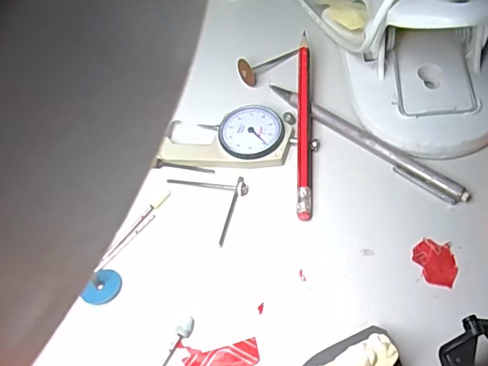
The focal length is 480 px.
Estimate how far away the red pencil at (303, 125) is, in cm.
28.4
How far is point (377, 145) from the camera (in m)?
0.277
